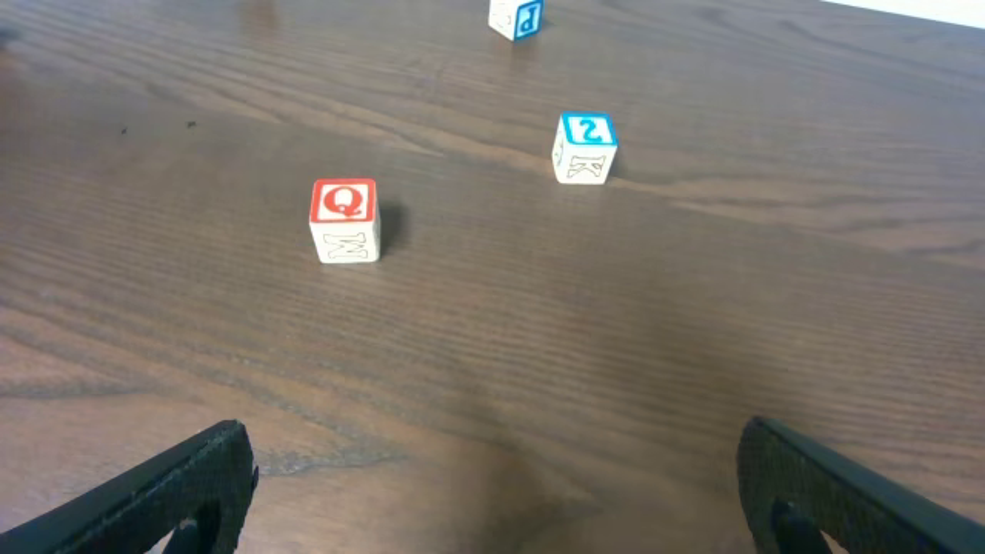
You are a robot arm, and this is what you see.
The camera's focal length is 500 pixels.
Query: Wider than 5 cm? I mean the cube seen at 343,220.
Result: no
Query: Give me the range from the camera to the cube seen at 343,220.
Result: Roughly 23.4 cm from the viewpoint.
